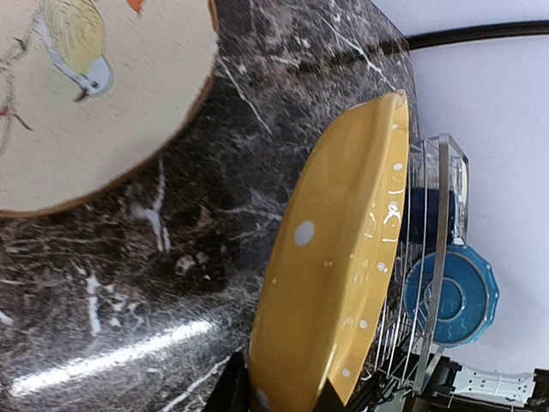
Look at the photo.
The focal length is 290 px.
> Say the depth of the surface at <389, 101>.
Roughly 86 mm.
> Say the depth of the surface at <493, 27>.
Roughly 464 mm.
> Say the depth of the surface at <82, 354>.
Roughly 141 mm.
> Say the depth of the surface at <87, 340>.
Roughly 144 mm.
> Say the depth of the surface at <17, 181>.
Roughly 97 mm.
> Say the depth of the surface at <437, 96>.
Roughly 623 mm.
